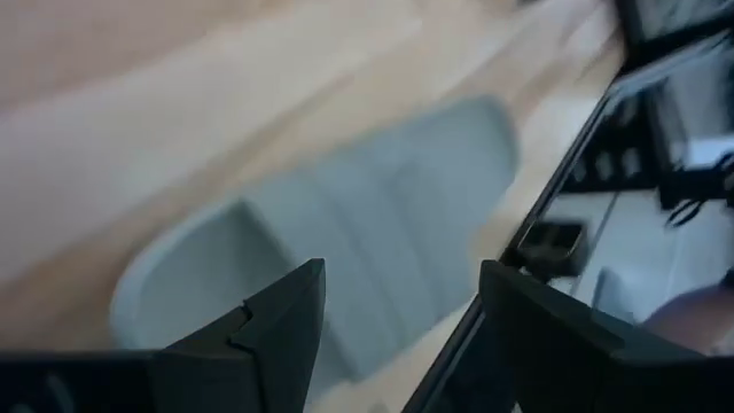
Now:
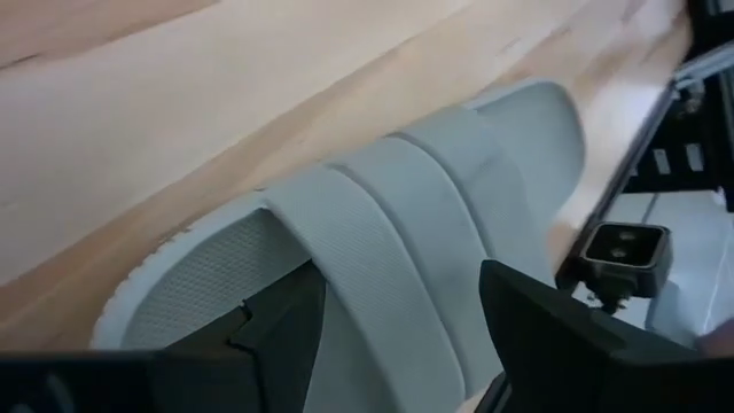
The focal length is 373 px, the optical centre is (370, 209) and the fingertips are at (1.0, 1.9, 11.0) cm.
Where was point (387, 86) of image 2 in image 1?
[348, 99]
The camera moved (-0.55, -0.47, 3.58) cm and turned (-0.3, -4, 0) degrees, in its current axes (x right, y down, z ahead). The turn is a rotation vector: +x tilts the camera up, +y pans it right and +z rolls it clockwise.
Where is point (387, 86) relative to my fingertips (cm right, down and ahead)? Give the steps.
Match in image 1: (348, 99)
Lens distortion: small
Corrected for the turn = (348, 99) rotated by (0.3, 4, 0) degrees = (374, 97)
Shift in x = 374 - 387 = -13 px
Pixels from centre = 374 - 370 = 4 px
Depth = (focal length × move right - pixels from centre × move ahead) / shift = (373 × (-0.55) - 4 × 3.58) / (-13) = (-205.15 - 14.32) / (-13) = -219.47 / (-13) = 16.9 cm
Right of the camera = (x - centre x) × depth / focal length = (387 - 370) × 16.9 / 373 = 0.8 cm
Down from the camera = (y - centre y) × depth / focal length = (86 - 209) × 16.9 / 373 = -5.6 cm
From the fingertips = (right, down, depth) - fingertips = (0.8, -5.6, 16.9) - (1.0, 1.9, 11.0) = (-0.2, -7.5, 5.9) cm
Would the fingertips close on that exact spot? no
